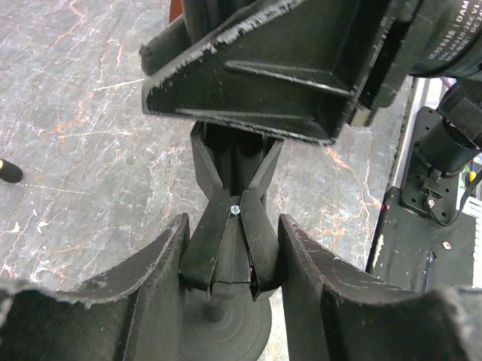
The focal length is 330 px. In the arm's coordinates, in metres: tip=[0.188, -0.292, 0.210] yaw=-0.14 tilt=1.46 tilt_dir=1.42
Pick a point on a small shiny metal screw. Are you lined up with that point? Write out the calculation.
Small shiny metal screw: pixel (234, 210)
Where the gripper would land if lowered straight down: (214, 312)
Offset right in the image ≈ -0.002 m
Offset up in the image ≈ -0.002 m
Image right, in the arm's axes = (cos(yaw), sin(yaw)) = (cos(-0.14), sin(-0.14)) = (0.990, -0.140)
Image up, in the arm's axes = (-sin(yaw), cos(yaw)) = (0.140, 0.990)
Move = offset right × image right + offset up × image up = -0.002 × (0.990, -0.140) + (-0.002) × (0.140, 0.990) = (-0.002, -0.002) m
Target = tip + move = (0.188, -0.292) + (-0.002, -0.002) = (0.186, -0.294) m
Length of the move = √((-0.002)² + (-0.002)²) = 0.003 m
Lined up (within 0.02 m)? 0.003 < 0.02, so yes
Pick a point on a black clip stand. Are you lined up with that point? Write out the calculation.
Black clip stand: pixel (239, 162)
Where the gripper would land if lowered straight down: (214, 312)
Offset right in the image ≈ 0.002 m
Offset up in the image ≈ 0.031 m
Image right, in the arm's axes = (cos(yaw), sin(yaw)) = (cos(-0.14), sin(-0.14)) = (0.990, -0.140)
Image up, in the arm's axes = (-sin(yaw), cos(yaw)) = (0.140, 0.990)
Move = offset right × image right + offset up × image up = 0.002 × (0.990, -0.140) + 0.031 × (0.140, 0.990) = (0.006, 0.030) m
Target = tip + move = (0.188, -0.292) + (0.006, 0.030) = (0.194, -0.262) m
Length of the move = √(0.006² + 0.030²) = 0.031 m
Lined up (within 0.02 m)? 0.031 ≥ 0.02, so no
